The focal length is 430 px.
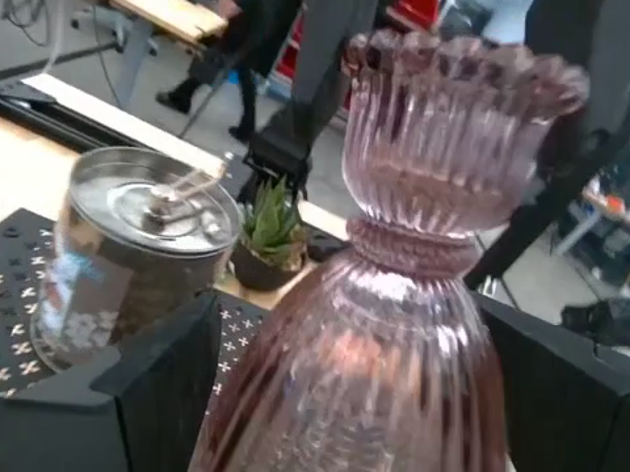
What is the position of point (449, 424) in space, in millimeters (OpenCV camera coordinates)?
(23, 33, 74)

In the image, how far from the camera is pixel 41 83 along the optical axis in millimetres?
665

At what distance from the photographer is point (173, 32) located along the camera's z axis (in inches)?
67.61

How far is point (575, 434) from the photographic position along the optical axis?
2.68 inches

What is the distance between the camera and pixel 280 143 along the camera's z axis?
537 mm

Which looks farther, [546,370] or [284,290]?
[284,290]

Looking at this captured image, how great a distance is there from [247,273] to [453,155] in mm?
449

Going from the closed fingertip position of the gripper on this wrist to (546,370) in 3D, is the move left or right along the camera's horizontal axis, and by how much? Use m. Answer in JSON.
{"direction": "right", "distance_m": 0.033}

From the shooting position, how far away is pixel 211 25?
6.724 ft

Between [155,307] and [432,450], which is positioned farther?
[155,307]

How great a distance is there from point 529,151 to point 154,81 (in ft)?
11.849

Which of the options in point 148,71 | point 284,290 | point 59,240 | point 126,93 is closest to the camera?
point 59,240

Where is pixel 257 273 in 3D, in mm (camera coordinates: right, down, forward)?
(-68, 44, 501)

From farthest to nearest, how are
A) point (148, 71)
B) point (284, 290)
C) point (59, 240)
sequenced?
point (148, 71)
point (284, 290)
point (59, 240)

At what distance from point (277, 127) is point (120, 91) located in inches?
78.40

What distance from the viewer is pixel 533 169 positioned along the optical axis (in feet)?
0.234

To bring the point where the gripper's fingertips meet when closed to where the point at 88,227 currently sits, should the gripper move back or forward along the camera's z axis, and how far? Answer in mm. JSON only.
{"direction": "forward", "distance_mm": 49}

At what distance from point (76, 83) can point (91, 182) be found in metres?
2.973

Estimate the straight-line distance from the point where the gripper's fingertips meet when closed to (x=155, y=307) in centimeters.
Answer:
10.2

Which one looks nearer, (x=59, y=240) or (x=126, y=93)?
(x=59, y=240)

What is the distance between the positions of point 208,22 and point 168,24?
0.390 m

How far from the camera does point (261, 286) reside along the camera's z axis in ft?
1.690

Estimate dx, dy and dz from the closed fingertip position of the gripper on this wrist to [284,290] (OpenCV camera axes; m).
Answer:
(-0.048, 0.050, 0.435)

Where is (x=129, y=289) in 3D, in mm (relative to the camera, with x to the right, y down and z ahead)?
(-75, 21, 168)

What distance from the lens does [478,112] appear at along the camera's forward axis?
0.221 feet

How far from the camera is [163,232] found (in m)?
0.174

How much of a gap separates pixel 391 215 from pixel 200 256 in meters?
0.115
